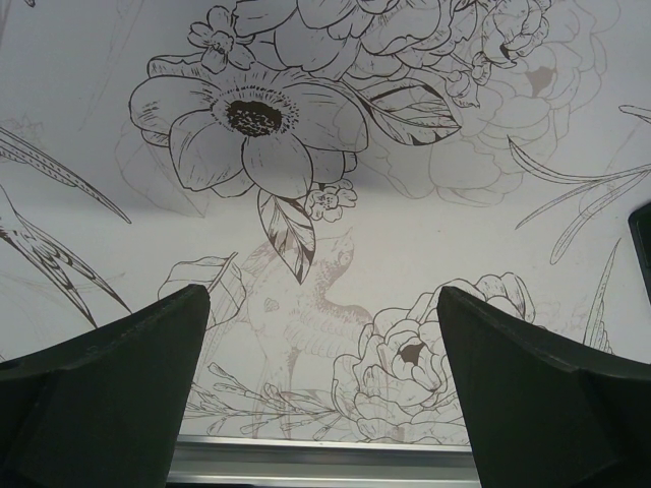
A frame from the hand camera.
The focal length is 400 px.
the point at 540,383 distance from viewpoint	0.077 m
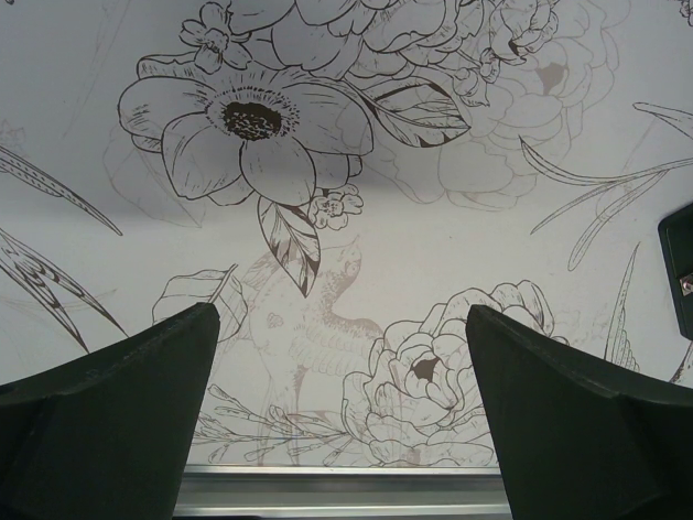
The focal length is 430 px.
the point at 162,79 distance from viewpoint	0.164 m
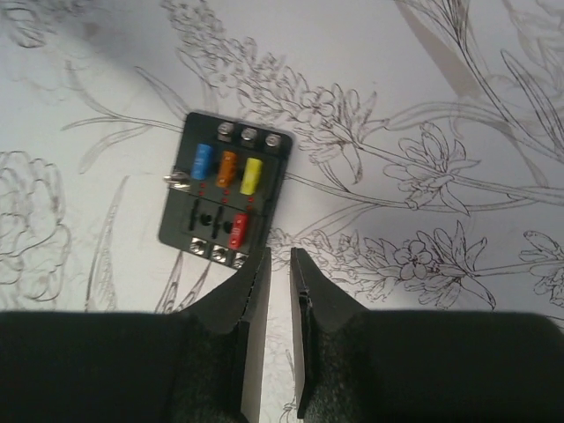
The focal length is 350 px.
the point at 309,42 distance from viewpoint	0.198 m
